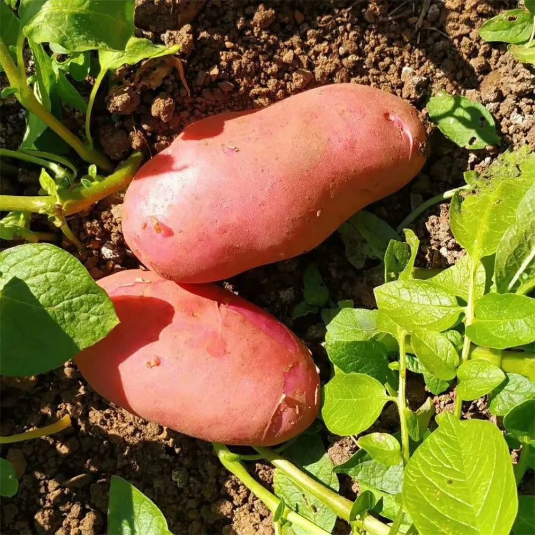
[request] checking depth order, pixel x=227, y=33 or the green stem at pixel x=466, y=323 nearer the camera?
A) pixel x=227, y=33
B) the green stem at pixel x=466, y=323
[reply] B
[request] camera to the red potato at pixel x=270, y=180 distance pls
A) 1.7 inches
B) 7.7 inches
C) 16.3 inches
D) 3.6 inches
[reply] C
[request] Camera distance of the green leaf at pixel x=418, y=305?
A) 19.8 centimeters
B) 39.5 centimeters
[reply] B
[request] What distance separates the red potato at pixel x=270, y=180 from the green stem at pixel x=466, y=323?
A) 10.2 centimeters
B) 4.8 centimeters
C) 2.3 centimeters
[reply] A
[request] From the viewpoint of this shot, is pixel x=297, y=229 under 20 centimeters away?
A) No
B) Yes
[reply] A
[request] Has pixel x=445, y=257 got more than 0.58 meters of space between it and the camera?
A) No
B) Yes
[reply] A
